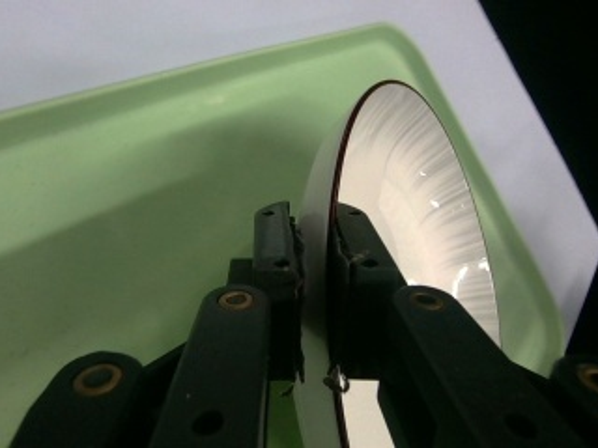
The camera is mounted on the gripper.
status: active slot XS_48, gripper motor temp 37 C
Query: Compute the depth of the point at [150, 269] in camera coordinates. Give it in centimetres. Roughly is fine.
Result: Its depth is about 15 centimetres.
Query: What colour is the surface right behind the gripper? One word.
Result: Green
Query: Estimate how far from the lens the point at [404, 208] is. Give it in centimetres. Roughly is fine.
Result: Somewhere near 21 centimetres.
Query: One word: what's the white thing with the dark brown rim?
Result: Bowl
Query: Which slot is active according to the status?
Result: The active slot is XS_48.
Query: distance from camera to the point at [290, 129]? Give it in centimetres. Roughly is fine.
Result: Close to 21 centimetres.
Query: which is nearer, the tray at [62, 213] or the point at [369, 310]
Result: I'd say the point at [369, 310].
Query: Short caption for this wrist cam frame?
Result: Gripper holding a bowl over a tray
